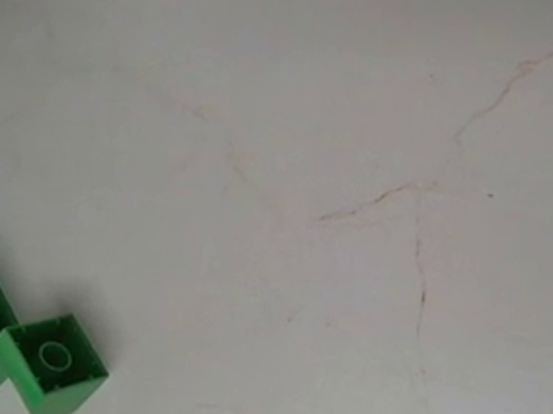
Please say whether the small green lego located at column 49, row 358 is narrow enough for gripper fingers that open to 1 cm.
No.
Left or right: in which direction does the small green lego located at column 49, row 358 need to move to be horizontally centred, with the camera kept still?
Right.
